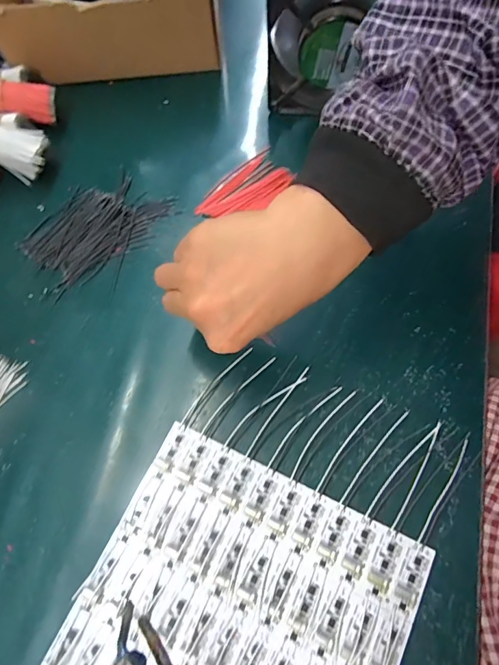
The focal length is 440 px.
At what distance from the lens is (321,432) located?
319mm

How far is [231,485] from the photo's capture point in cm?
30.6

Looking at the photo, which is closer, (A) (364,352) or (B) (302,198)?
(B) (302,198)

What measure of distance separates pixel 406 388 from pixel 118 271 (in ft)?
0.84

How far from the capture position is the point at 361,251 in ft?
0.78

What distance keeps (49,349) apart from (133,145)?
0.22 m

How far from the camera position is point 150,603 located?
0.906ft

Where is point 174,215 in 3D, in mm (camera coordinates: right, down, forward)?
(-69, -107, 408)

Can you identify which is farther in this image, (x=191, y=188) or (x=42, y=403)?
(x=191, y=188)

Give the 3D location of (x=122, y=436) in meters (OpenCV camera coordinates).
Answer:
(-0.096, 0.078, 0.326)

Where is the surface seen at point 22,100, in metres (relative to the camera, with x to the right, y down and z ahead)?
(-0.218, -0.221, 0.428)

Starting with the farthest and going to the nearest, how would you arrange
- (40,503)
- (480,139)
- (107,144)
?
(107,144)
(40,503)
(480,139)

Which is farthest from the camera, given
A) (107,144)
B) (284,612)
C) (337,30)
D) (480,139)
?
(107,144)

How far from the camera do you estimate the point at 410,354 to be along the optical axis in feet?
1.12

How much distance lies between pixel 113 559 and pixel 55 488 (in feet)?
0.23

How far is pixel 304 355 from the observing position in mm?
339

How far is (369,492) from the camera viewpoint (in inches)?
11.90

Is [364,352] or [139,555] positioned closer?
[139,555]

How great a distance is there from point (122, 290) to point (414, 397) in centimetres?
25.1

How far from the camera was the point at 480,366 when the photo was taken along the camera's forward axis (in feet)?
1.10

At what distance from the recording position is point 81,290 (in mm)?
379

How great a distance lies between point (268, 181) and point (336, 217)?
201mm

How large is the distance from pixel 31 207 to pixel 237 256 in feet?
0.90
